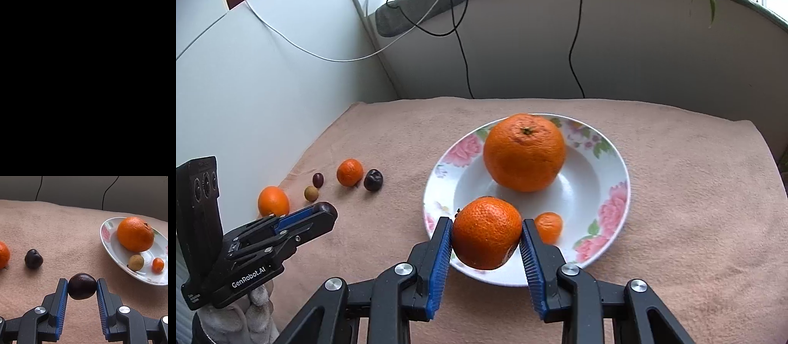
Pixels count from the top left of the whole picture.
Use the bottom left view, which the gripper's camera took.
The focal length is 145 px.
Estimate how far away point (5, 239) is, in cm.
22.0
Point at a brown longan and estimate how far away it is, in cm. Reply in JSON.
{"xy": [135, 262], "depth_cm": 22.3}
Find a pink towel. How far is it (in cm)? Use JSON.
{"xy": [38, 230], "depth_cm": 25.5}
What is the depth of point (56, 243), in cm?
24.7
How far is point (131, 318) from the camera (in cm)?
6.9
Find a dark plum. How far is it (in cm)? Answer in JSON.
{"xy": [82, 286], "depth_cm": 10.7}
